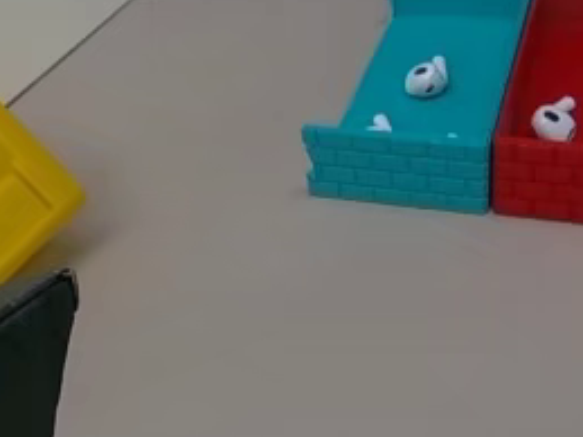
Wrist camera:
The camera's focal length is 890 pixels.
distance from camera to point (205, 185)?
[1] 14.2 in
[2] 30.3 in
[1]
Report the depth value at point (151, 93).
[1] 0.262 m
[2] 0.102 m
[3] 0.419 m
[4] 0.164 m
[3]
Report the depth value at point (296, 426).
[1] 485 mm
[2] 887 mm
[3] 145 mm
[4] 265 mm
[4]
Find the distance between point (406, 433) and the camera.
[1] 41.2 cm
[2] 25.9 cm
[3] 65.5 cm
[2]
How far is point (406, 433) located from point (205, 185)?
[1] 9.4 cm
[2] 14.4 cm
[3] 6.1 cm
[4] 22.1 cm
[2]
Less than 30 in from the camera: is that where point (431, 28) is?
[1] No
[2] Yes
[2]
